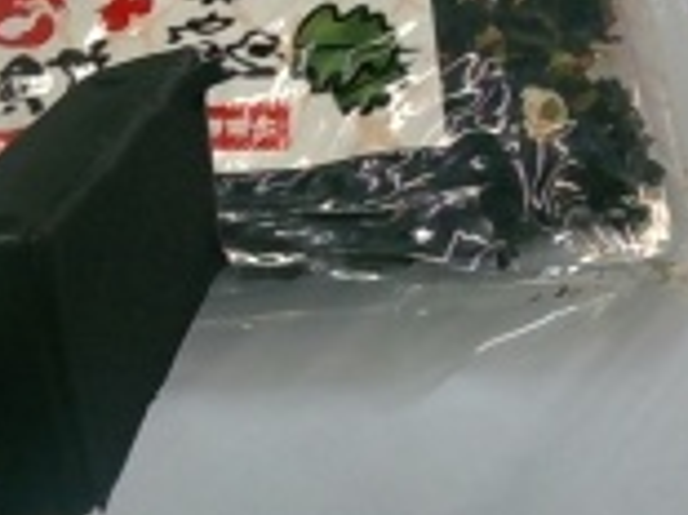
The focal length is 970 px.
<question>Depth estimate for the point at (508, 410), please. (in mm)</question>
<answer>The point at (508, 410) is at a depth of 207 mm.</answer>
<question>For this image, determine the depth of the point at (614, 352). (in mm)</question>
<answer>The estimated depth of the point at (614, 352) from the camera is 211 mm.</answer>
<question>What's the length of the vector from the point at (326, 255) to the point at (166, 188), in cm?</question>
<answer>The direct distance between the point at (326, 255) and the point at (166, 188) works out to 10.9 cm.</answer>
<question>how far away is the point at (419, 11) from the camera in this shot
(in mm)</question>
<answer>The point at (419, 11) appears at a camera distance of 230 mm.</answer>
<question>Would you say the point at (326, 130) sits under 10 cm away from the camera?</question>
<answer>no</answer>
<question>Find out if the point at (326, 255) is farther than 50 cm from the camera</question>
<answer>no</answer>
